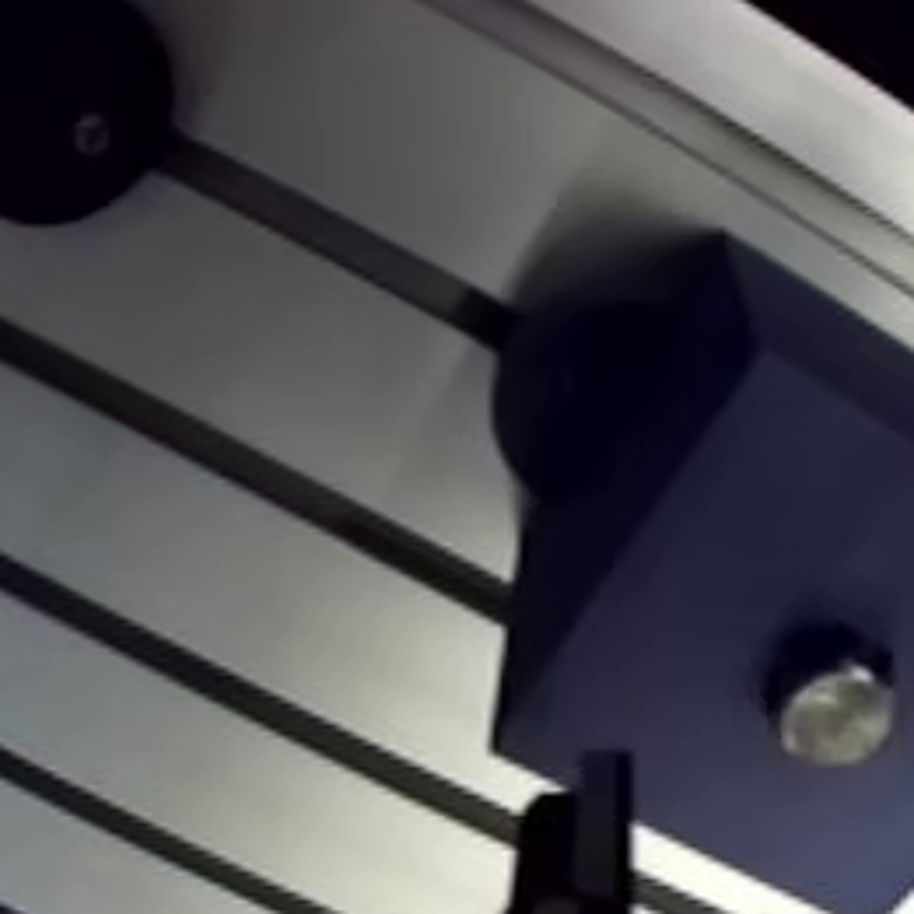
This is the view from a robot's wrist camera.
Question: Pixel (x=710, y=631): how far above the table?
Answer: 7.2 cm.

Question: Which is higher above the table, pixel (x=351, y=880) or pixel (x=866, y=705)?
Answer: Pixel (x=866, y=705).

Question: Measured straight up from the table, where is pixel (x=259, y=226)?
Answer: 0.0 cm.

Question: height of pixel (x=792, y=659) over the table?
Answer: 7.4 cm.

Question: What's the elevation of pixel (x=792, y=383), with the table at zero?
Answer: 7.1 cm.

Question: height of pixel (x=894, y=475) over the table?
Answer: 7.1 cm.

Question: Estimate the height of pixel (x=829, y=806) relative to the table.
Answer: 7.2 cm.

